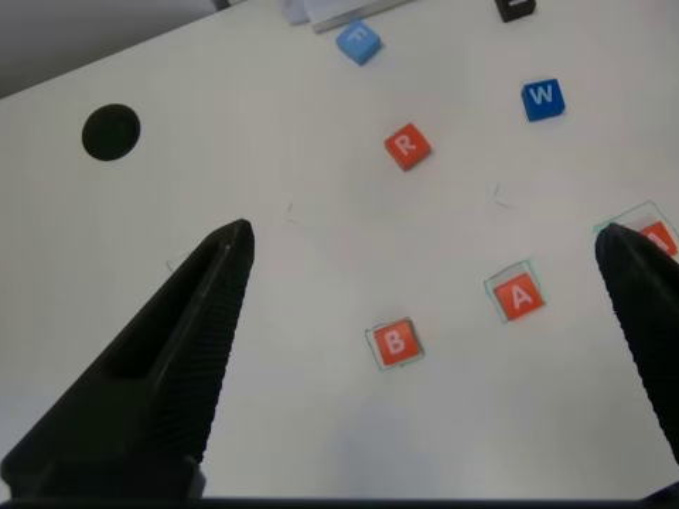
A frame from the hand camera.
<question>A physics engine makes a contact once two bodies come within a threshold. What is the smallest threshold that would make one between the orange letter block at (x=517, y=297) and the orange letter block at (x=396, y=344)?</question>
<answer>7.3cm</answer>
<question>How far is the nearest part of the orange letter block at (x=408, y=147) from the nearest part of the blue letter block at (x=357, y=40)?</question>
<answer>8.0cm</answer>
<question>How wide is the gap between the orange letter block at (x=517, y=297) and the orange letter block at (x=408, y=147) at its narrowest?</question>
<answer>12.6cm</answer>
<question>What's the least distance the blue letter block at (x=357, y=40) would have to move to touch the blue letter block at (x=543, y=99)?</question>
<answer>13.6cm</answer>
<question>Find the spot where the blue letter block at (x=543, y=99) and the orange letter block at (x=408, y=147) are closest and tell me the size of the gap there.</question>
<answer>9.2cm</answer>
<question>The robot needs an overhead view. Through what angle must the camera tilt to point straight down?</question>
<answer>14°</answer>
